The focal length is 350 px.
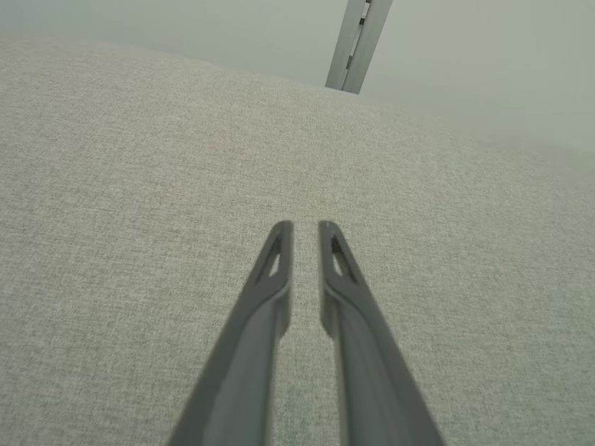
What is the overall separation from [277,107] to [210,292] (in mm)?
213

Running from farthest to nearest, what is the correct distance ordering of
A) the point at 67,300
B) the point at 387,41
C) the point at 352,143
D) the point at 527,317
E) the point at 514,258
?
the point at 387,41 > the point at 352,143 > the point at 514,258 > the point at 527,317 > the point at 67,300

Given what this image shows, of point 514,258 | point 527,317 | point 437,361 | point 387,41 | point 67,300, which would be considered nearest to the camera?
point 67,300

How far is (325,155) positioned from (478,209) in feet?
0.420

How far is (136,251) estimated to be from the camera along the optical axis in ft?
0.599

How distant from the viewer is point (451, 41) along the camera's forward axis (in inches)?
26.20

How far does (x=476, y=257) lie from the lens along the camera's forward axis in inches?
9.31

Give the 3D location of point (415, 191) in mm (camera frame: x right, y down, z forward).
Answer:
(92, -25, 274)

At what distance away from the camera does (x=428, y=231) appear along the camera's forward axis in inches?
9.58

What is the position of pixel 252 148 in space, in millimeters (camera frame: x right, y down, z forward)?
(-34, -58, 268)

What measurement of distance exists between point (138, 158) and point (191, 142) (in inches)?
1.61

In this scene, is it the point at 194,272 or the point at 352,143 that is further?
the point at 352,143

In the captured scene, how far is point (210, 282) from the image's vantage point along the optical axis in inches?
7.09

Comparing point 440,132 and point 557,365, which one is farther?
point 440,132

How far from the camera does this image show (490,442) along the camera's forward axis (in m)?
0.160

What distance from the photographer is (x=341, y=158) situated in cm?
28.4

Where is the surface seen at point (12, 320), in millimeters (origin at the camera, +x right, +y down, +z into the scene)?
(-123, 42, 147)

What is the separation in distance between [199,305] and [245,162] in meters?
0.119

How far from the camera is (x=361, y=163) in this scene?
11.28 inches

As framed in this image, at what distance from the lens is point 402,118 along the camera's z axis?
0.387 metres

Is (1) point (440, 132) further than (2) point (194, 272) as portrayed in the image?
Yes

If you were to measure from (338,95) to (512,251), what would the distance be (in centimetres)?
25.7

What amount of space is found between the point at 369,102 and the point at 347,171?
17.9cm
